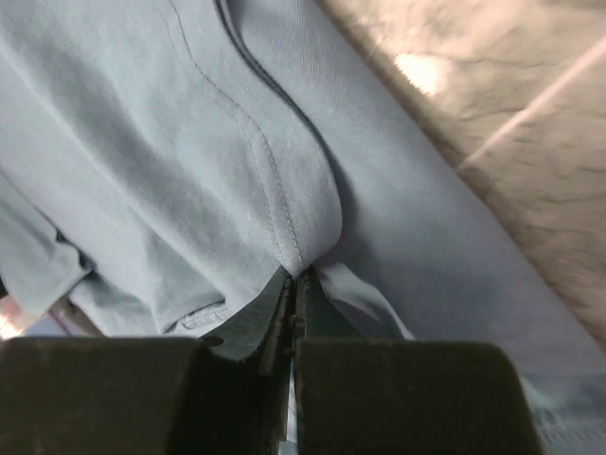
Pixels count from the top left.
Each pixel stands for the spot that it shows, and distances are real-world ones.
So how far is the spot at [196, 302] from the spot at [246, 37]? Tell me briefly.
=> Around 14.4 cm.
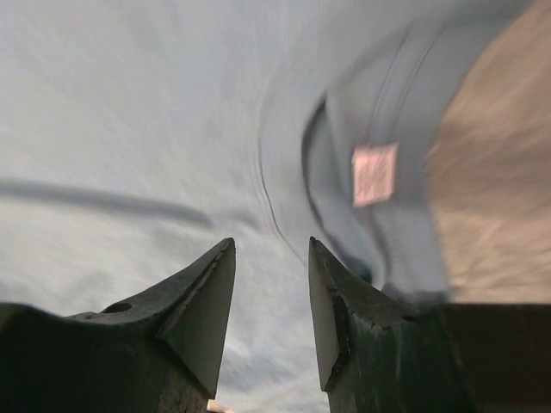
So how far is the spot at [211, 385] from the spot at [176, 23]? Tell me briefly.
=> Around 15.1 cm.
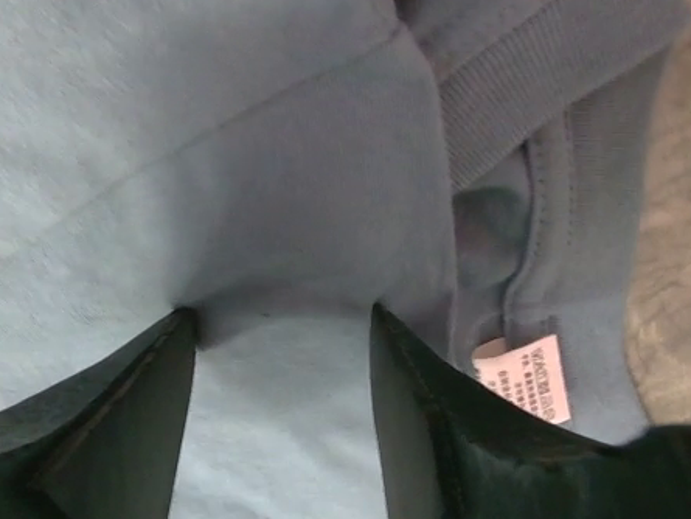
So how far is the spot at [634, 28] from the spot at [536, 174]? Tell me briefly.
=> Around 3.3 cm.
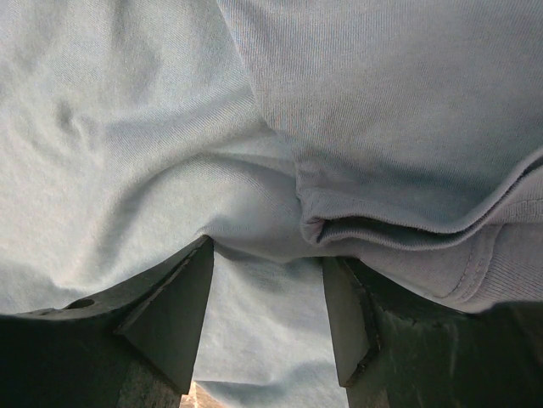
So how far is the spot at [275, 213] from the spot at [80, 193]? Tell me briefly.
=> Around 10.9 cm.
